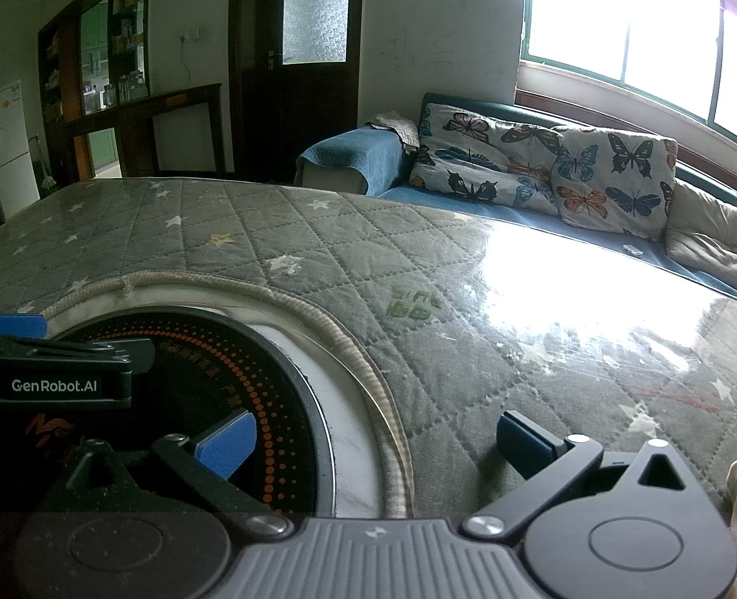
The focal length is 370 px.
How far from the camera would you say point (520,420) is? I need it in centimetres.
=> 12.5 cm.
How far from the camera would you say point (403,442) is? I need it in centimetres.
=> 14.5 cm.
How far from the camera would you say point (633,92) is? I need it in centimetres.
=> 148.3 cm.
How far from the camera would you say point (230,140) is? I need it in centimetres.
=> 210.1 cm.
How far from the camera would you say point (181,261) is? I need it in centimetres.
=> 26.2 cm.
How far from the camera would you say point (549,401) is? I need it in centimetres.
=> 16.3 cm.
